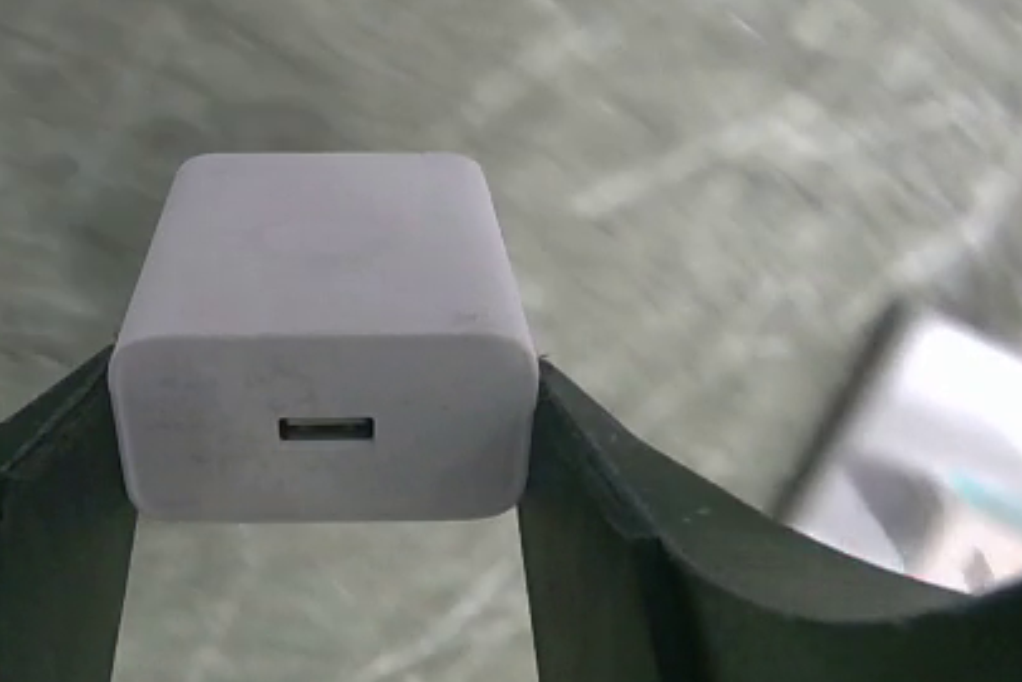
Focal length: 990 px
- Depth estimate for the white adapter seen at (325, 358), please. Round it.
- 5 in
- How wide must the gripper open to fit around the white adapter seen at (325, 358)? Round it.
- 2 in
